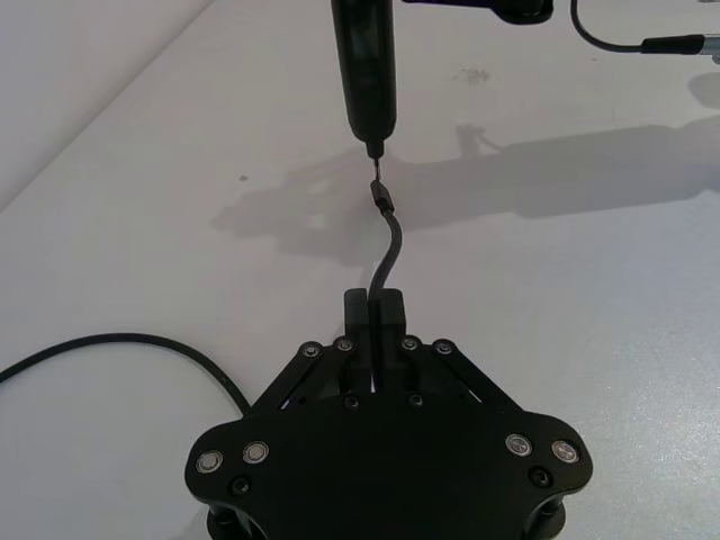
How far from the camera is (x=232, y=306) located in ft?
1.031

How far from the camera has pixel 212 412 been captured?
0.892 feet

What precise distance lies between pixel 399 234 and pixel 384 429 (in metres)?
0.235

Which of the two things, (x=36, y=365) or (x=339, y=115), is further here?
(x=339, y=115)

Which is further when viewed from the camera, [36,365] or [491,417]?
[36,365]

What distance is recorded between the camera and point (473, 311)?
0.967 feet

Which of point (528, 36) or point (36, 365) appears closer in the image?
point (36, 365)

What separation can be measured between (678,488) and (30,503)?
356mm

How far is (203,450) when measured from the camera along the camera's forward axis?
0.103 meters

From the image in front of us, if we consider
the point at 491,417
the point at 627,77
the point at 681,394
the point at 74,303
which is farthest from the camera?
the point at 627,77

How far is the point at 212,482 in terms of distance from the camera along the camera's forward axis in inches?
3.76

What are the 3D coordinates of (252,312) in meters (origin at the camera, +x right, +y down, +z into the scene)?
(-0.074, 0.028, 0.310)

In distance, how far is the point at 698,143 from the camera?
0.358 m

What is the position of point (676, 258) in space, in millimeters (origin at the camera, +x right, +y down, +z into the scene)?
(220, -10, 303)

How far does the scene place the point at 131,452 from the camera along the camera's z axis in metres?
0.263

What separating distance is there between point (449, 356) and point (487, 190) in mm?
237

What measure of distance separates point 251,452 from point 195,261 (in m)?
0.262

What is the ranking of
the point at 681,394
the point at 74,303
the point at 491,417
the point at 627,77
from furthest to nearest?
the point at 627,77 → the point at 74,303 → the point at 681,394 → the point at 491,417

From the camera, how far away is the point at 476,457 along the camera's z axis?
0.098 meters

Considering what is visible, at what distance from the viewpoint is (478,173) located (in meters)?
0.361

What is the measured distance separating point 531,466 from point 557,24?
1.674ft

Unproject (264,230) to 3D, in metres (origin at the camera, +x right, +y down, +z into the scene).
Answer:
(-0.074, -0.033, 0.349)

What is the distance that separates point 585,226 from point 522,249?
5.2 cm
